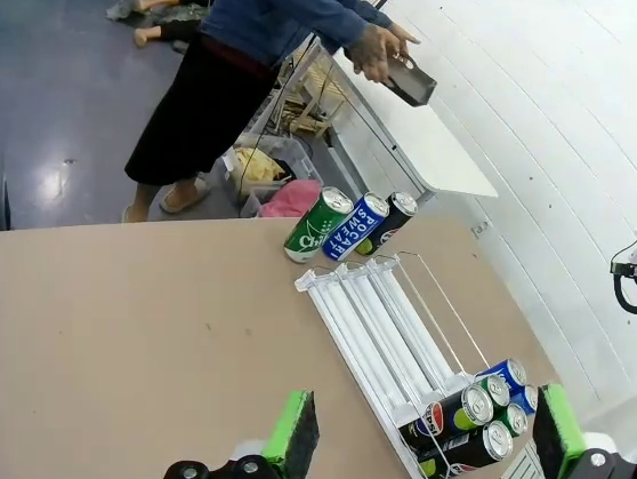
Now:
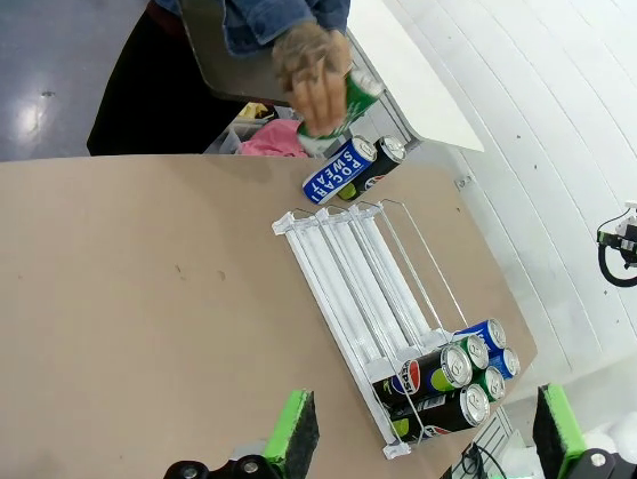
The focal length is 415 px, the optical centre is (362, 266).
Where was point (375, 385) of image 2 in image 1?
[401, 430]
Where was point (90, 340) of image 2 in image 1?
[128, 392]
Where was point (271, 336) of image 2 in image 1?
[298, 387]
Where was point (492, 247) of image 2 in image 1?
[514, 290]
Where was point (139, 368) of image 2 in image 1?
[175, 418]
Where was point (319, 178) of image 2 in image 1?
[336, 236]
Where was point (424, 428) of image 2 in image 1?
[450, 466]
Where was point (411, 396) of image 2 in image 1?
[436, 436]
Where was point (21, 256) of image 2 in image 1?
[59, 316]
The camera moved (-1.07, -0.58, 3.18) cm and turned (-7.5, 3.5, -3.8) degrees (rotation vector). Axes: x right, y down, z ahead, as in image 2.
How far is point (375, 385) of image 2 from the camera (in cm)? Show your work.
Match in image 1: (401, 430)
Lens distortion: too large to triangulate
Depth by eye ≈ 56.8 cm
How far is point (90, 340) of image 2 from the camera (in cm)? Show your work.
Match in image 1: (128, 392)
Lens distortion: too large to triangulate
Depth by eye ≈ 35.0 cm
